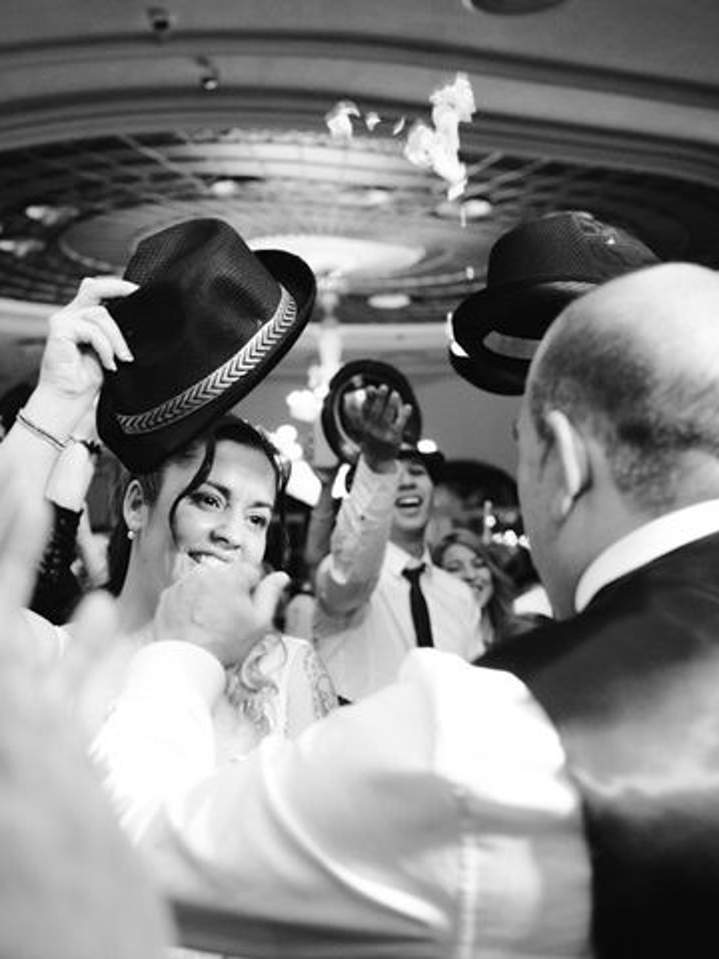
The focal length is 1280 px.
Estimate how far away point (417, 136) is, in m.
2.98
